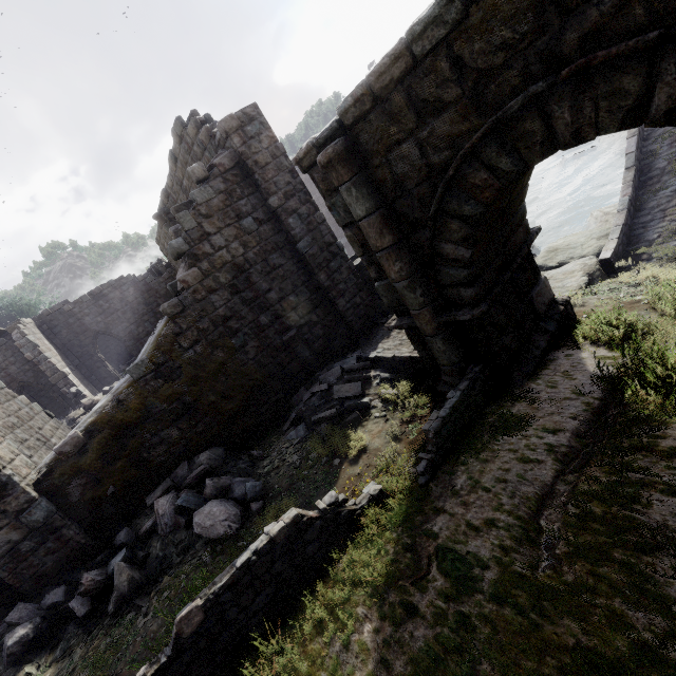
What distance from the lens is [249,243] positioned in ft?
31.4

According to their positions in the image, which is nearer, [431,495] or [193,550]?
[431,495]

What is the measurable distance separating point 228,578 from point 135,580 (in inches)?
138

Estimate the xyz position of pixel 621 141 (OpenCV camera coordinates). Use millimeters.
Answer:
(17332, -12039, 20656)

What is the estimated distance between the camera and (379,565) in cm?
410

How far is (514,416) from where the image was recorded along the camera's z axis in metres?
5.49

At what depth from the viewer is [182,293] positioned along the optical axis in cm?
904

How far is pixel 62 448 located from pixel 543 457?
30.4ft

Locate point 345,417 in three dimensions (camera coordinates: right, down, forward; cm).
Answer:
(19, 195, 827)

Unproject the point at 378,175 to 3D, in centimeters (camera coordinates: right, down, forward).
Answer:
(64, -255, 531)

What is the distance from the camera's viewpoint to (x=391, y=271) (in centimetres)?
605

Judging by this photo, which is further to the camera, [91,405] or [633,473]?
[91,405]

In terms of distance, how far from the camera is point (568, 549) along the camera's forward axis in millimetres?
3445

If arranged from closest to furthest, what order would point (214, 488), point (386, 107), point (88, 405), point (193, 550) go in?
point (386, 107) < point (193, 550) < point (214, 488) < point (88, 405)

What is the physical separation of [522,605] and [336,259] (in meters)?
9.19

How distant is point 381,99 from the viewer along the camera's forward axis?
15.0ft

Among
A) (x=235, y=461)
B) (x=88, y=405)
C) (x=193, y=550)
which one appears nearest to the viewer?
(x=193, y=550)

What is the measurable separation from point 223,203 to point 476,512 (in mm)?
9097

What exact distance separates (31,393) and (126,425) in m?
30.4

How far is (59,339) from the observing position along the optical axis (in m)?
22.8

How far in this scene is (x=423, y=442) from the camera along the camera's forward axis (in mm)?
6207

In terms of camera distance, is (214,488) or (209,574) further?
(214,488)

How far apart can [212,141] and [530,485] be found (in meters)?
11.0
